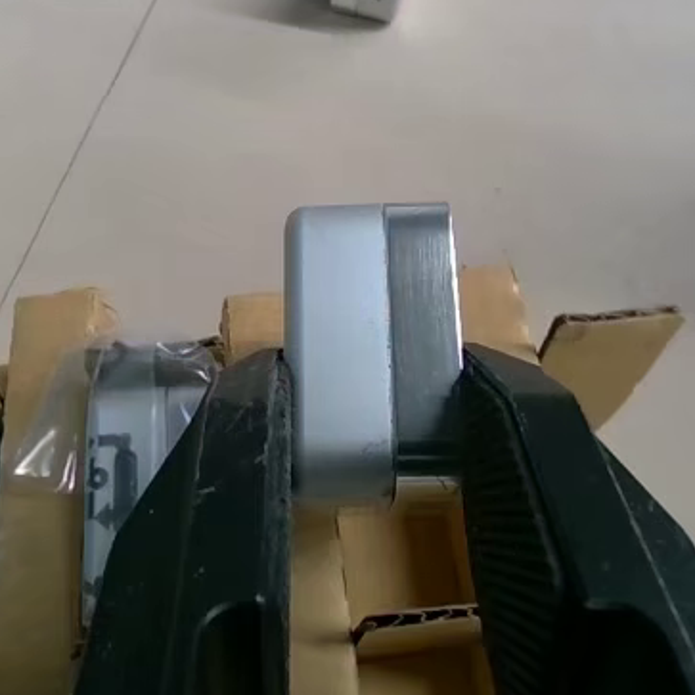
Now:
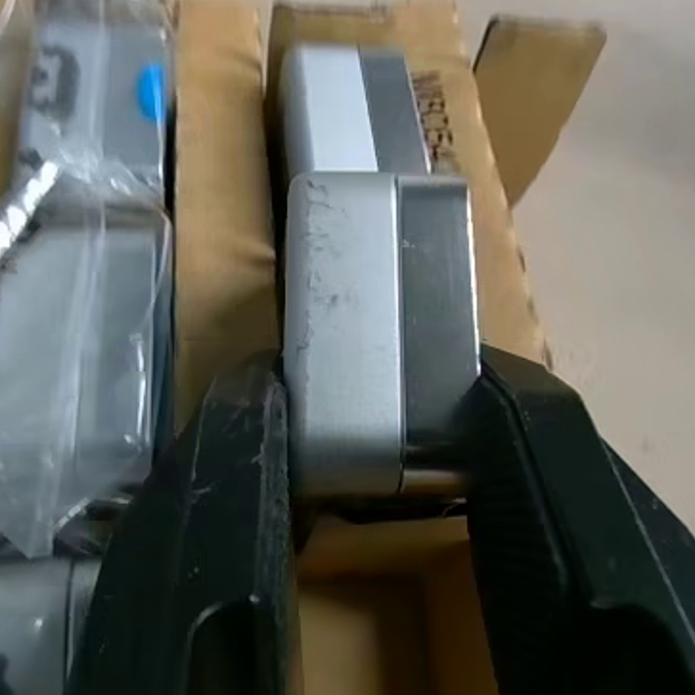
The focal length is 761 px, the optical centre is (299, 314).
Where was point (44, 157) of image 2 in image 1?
hidden
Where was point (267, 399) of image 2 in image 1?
on the gripper
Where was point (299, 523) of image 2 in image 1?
on the gripper
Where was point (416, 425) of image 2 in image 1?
moved
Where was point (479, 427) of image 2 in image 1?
on the gripper
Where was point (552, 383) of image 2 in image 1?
on the gripper
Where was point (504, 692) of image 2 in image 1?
on the gripper
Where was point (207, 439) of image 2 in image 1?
on the gripper
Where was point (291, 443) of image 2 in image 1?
on the gripper
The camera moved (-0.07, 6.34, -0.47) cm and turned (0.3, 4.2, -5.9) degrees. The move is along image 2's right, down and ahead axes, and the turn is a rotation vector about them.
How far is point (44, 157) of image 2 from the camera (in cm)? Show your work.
Match in image 1: hidden, so can't triangulate
Depth: about 11.8 cm
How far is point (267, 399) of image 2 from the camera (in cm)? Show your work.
Match in image 1: it moves with the camera, so can't triangulate
Depth: about 8.1 cm
